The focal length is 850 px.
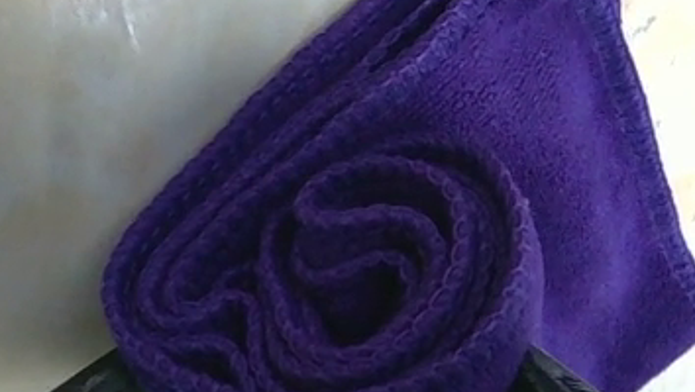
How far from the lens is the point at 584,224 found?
7.23 inches

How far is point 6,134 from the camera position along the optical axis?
0.118 meters

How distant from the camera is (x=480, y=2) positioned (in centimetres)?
14.7

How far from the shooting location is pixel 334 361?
122mm

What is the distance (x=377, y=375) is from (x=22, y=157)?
0.197ft

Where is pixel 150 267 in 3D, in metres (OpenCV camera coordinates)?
(-0.031, 0.011, 0.133)

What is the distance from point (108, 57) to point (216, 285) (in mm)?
39

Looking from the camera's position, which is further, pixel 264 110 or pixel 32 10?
pixel 264 110

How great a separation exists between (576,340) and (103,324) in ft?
0.368

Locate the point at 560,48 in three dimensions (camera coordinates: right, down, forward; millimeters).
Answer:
(40, -28, 163)

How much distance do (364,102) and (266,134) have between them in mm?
17

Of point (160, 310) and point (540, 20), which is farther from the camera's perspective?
point (540, 20)

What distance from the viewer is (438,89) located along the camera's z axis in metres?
0.148

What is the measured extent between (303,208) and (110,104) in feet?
0.108

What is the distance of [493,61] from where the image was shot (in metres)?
0.154

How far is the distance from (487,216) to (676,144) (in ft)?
0.417

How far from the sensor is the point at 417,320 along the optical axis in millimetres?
123

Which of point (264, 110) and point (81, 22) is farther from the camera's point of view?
point (264, 110)

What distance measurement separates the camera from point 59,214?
129 millimetres

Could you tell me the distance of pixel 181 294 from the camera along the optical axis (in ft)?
0.432

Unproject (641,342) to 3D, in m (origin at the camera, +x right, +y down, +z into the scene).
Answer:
(0.077, 0.039, 0.223)
